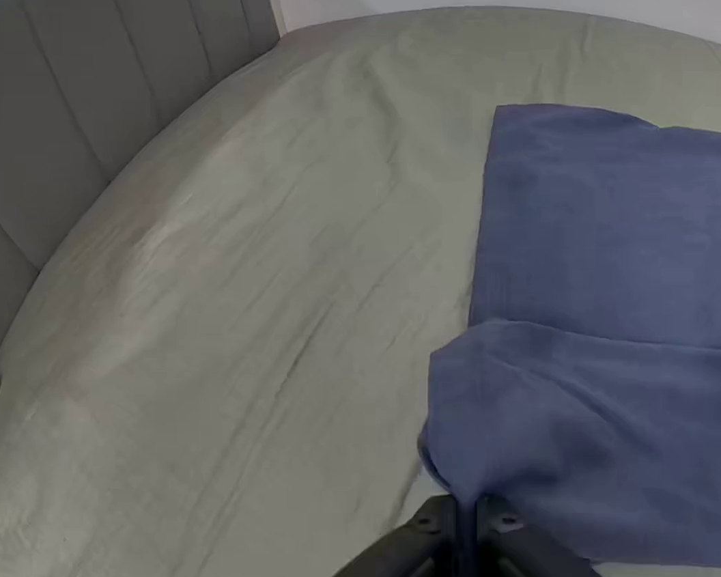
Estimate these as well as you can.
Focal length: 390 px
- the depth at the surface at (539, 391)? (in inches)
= 5.6
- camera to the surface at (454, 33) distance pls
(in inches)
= 22.2
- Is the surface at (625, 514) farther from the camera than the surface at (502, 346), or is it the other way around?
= surface at (502, 346)
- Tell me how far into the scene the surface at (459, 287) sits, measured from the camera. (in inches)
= 8.2
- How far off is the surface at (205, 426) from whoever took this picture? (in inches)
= 7.6
